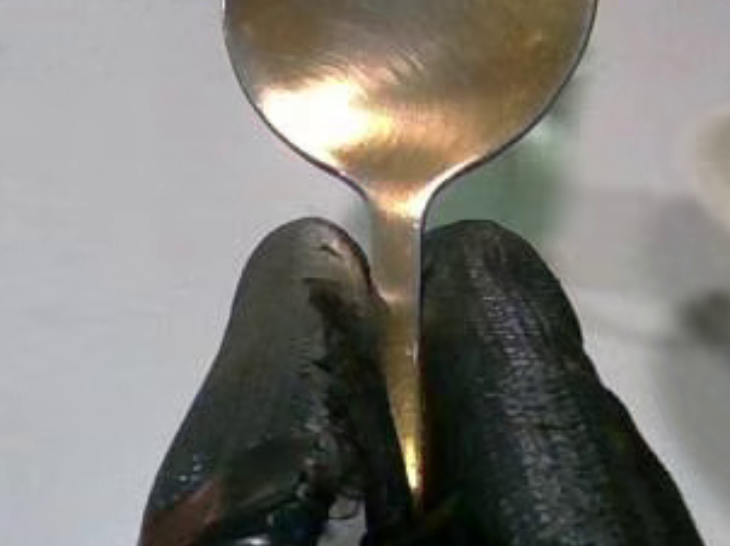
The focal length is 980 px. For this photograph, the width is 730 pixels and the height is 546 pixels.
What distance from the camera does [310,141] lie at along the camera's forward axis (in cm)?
12.1

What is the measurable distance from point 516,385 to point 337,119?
5.8 centimetres

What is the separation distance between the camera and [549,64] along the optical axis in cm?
11.3

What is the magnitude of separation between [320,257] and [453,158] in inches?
1.25

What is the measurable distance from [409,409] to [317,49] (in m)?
0.054

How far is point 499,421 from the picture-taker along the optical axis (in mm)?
68

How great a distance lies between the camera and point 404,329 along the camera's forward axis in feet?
0.302

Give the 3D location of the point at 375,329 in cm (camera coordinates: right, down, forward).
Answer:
(0.1, 0.4, 7.9)

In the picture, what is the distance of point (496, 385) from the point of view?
0.229ft

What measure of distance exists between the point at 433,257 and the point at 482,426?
29 millimetres

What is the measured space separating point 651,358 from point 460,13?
237 mm

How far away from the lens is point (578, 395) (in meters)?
0.070

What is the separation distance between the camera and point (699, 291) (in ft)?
1.190

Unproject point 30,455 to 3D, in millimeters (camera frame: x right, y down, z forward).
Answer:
(-91, 50, 269)

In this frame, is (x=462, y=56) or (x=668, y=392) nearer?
(x=462, y=56)

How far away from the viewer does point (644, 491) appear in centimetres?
6.6

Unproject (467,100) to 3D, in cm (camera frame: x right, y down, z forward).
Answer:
(1.2, -2.0, 11.5)

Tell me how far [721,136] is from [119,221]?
0.213 m

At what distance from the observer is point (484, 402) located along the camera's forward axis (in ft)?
0.226
